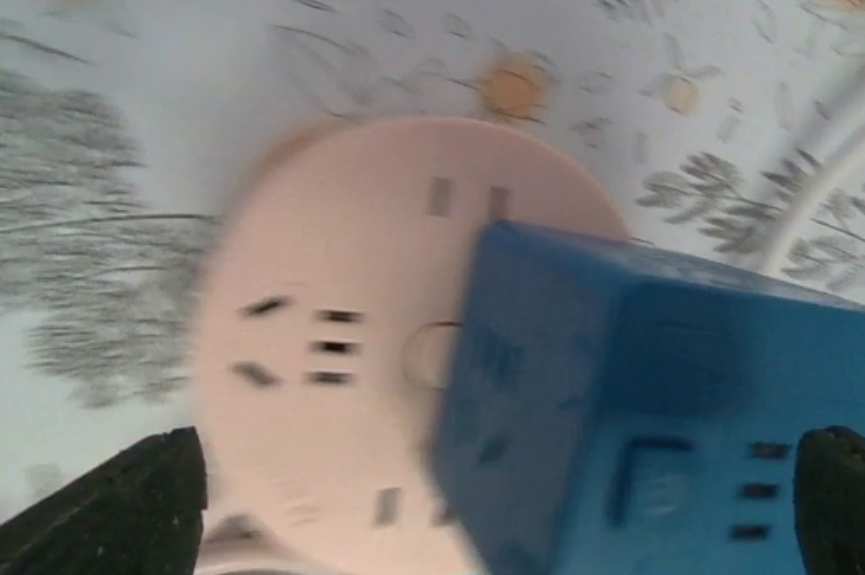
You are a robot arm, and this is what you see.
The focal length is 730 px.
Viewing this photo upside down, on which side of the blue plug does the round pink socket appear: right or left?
Right.
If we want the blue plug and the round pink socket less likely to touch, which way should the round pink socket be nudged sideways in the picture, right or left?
Left.
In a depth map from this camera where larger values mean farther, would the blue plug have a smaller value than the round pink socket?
Yes.
